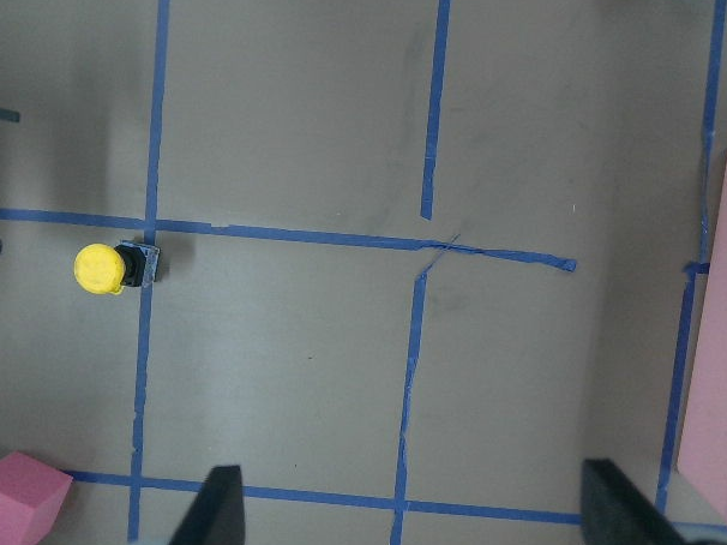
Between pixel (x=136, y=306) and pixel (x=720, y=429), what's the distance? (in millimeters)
I'd say 499 millimeters.
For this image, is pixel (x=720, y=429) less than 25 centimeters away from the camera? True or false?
False
